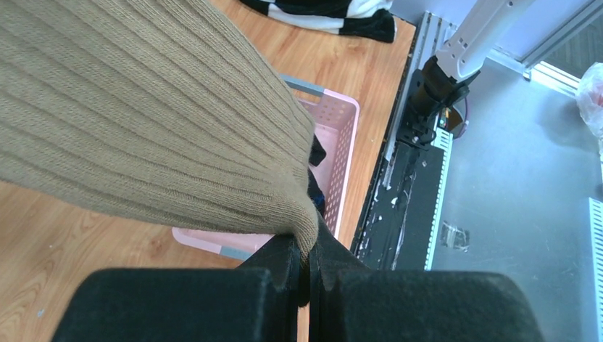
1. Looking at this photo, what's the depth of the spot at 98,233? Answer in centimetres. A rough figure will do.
~44 centimetres.
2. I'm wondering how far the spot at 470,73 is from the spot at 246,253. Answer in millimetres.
~440 millimetres.
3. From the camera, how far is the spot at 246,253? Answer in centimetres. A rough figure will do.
~39 centimetres.
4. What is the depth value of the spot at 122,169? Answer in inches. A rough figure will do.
~4 inches.
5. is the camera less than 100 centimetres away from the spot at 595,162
Yes.
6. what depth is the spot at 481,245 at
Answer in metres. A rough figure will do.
~0.56 metres.
